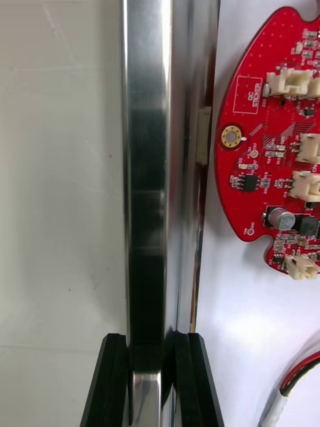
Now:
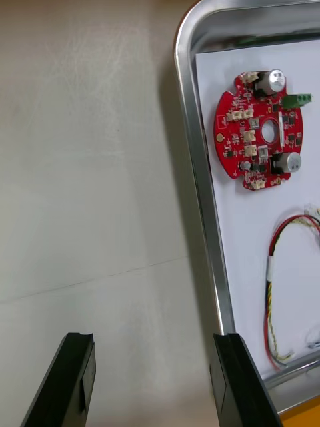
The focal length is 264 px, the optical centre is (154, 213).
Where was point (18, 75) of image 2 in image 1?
out of view
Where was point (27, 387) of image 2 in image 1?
out of view
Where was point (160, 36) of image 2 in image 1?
out of view
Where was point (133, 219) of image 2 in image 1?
out of view
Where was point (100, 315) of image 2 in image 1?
out of view
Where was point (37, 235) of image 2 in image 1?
out of view
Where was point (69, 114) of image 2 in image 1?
out of view
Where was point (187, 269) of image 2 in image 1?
out of view
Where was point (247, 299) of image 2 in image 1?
out of view
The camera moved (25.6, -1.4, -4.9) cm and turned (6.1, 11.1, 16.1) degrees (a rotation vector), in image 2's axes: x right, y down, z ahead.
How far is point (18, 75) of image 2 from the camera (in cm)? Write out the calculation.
Same point in image 1: out of view, so can't triangulate
Depth ≈ 16.6 cm
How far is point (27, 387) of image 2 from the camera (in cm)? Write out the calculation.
Same point in image 1: out of view, so can't triangulate
Depth ≈ 20.3 cm
